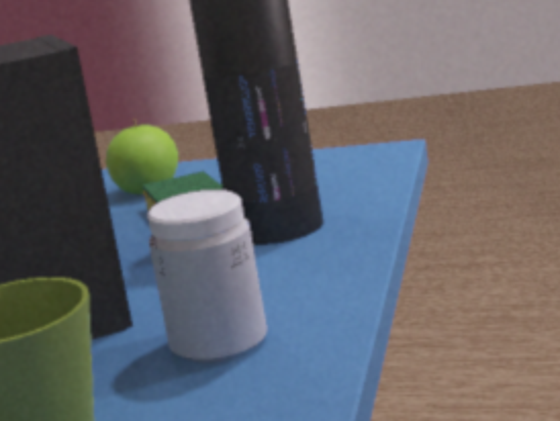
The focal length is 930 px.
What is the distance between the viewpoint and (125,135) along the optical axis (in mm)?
1037

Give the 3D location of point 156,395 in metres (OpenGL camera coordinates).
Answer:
(-0.080, -0.118, -0.607)

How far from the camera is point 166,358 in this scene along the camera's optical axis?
656mm

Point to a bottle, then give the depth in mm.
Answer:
(252, 78), 800 mm

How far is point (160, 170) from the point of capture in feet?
3.391

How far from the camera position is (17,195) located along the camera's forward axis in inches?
25.80

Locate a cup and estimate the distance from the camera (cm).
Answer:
(23,377), 49.7 cm

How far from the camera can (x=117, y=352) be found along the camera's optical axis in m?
0.675

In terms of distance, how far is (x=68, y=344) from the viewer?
0.510 meters

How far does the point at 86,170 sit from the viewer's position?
2.196ft

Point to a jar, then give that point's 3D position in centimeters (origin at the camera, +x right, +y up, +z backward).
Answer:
(207, 276), at (-4.8, -4.3, -61.6)

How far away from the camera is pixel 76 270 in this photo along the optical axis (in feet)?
2.246

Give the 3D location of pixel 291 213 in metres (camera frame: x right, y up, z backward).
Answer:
(0.009, -0.002, -0.840)
